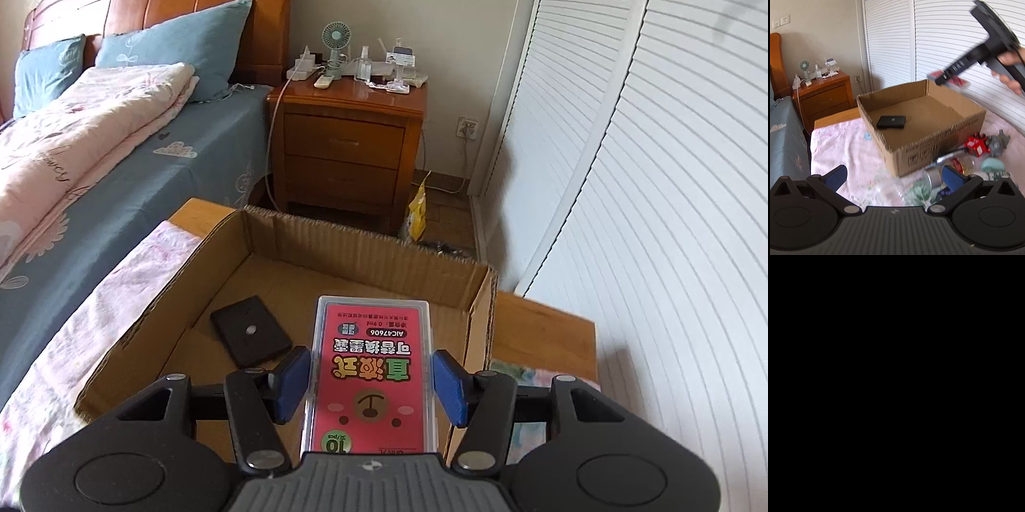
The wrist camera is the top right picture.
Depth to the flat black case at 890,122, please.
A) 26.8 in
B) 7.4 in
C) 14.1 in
C) 14.1 in
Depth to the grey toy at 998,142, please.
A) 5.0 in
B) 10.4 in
B) 10.4 in
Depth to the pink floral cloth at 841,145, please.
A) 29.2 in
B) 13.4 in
B) 13.4 in
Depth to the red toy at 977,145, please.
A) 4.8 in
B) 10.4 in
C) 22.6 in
B) 10.4 in
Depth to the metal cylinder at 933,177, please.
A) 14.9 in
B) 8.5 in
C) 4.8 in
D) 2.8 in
B) 8.5 in
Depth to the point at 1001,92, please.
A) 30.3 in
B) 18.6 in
B) 18.6 in
